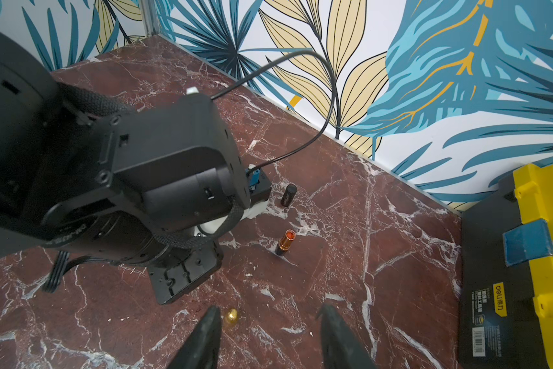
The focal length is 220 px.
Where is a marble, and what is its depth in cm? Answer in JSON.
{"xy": [373, 258], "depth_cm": 41.8}
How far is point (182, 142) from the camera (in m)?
0.103
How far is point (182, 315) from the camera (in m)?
0.307
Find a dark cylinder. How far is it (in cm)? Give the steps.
Position in the image: (290, 189)
Edges: (283, 206), (294, 184)
Span in the image = √((294 − 283)² + (206 − 184)²) = 25 px
True span ≈ 4.8 cm
Depth = focal length × true span / span in the image = 220 × 4.8 / 25 = 42.2 cm
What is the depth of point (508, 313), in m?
0.317
